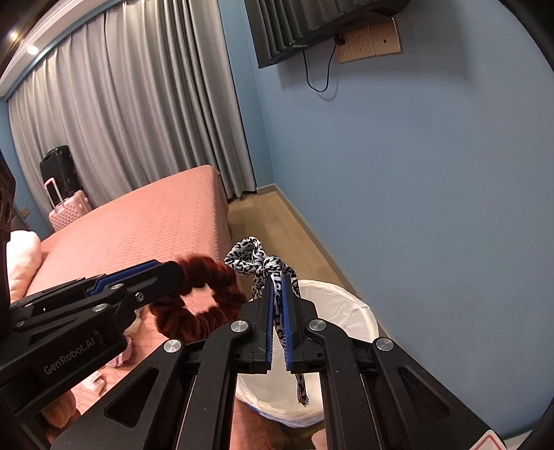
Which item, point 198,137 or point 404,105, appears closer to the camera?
point 404,105

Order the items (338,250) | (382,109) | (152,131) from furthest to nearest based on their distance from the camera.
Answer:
1. (152,131)
2. (338,250)
3. (382,109)

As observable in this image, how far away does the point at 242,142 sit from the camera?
64.81 inches

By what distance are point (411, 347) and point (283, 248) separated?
900mm

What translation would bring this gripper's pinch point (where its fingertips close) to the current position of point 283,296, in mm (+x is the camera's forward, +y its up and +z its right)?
(-27, 5, 2)

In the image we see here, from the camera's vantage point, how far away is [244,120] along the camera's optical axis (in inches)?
60.96

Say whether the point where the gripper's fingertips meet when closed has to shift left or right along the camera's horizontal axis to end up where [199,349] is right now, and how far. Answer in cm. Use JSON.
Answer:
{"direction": "left", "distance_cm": 3.1}

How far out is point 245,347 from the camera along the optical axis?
0.070m

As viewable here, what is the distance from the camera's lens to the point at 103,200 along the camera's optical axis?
4.882 feet

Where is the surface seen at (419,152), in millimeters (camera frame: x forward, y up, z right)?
(365, 172, 306)

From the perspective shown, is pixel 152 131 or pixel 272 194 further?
pixel 272 194

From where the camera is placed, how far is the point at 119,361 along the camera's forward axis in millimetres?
263

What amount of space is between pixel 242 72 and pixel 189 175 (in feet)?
3.125

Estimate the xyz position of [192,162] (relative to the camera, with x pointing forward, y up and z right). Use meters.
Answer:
(1.569, 0.558, -0.681)

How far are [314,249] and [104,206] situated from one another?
1.455m

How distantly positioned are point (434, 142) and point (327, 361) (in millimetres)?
447

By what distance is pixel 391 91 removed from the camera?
1.176 feet

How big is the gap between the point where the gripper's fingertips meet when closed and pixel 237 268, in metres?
0.035

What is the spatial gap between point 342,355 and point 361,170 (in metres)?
0.642

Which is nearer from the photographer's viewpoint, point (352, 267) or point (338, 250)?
point (352, 267)

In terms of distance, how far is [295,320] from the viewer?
85mm

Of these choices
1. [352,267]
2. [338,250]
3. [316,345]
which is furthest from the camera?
[338,250]

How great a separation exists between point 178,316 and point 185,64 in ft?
5.860

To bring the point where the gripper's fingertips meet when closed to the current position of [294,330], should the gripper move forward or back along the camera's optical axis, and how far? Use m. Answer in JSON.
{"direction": "back", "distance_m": 0.050}

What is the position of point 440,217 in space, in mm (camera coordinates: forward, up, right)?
(364, 32, 353)

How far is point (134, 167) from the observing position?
1.442 metres

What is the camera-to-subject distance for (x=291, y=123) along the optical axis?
101.9 centimetres
